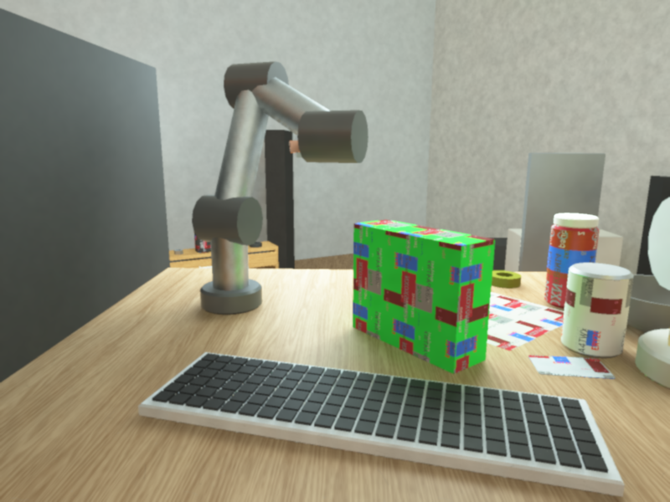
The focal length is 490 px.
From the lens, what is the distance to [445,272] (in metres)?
0.567

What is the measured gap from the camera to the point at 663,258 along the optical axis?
0.561 m

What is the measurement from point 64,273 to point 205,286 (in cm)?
20.9

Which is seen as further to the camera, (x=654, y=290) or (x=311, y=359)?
(x=654, y=290)

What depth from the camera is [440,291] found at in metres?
0.576

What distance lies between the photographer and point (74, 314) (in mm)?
700

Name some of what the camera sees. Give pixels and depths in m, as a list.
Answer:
- card (570,366): 0.597 m
- box (424,290): 0.597 m
- keyboard (395,419): 0.453 m

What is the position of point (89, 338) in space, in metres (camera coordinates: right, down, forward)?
(-0.344, 0.123, 0.679)

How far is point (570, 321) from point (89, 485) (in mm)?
572

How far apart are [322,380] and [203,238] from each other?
36.1 centimetres

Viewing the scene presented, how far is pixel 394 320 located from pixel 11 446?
43.5 cm

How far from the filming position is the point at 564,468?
389mm

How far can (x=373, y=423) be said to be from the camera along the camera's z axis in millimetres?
446

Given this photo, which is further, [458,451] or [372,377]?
[372,377]

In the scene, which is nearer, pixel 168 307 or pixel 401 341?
pixel 401 341

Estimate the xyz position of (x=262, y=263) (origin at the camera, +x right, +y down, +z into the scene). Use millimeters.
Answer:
(-380, 68, 2544)

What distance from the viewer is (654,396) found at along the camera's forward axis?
528 mm

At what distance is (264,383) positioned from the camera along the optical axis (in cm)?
51.9
